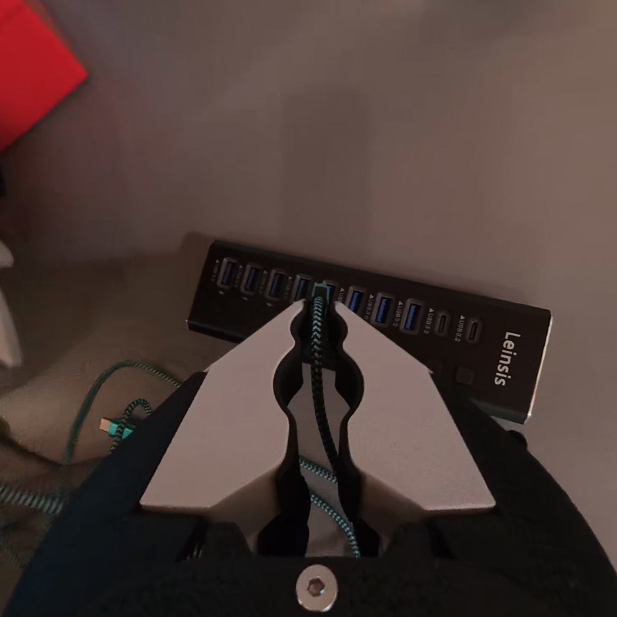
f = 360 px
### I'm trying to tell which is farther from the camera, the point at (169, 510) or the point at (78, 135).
The point at (78, 135)

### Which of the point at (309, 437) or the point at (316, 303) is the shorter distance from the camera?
The point at (316, 303)

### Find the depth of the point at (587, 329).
0.166 metres

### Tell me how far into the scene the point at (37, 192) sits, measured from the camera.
0.262 metres

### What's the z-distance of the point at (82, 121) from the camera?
0.265 metres

